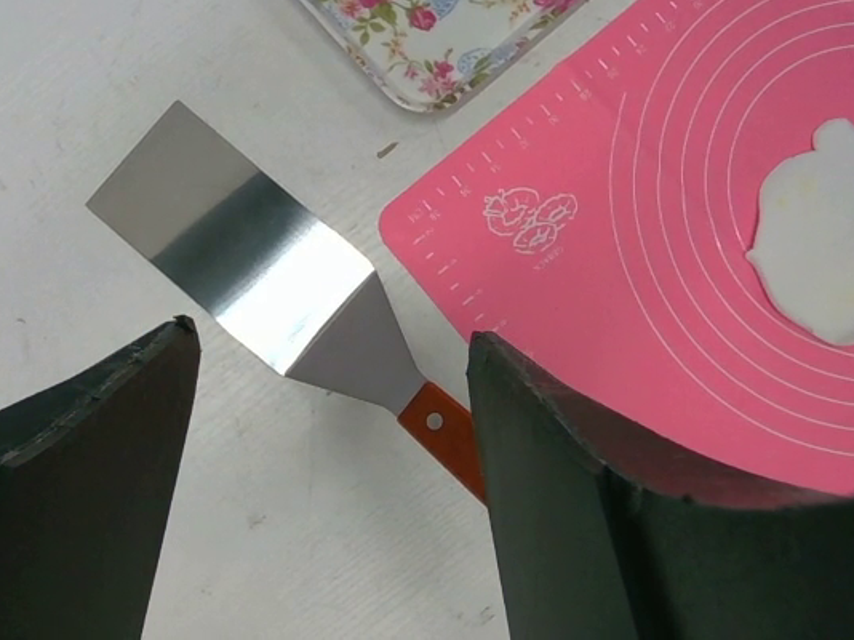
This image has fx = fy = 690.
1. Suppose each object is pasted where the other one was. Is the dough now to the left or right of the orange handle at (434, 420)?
left
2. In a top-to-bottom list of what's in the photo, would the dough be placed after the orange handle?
no
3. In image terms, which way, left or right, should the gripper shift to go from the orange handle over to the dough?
right
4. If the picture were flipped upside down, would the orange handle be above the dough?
yes
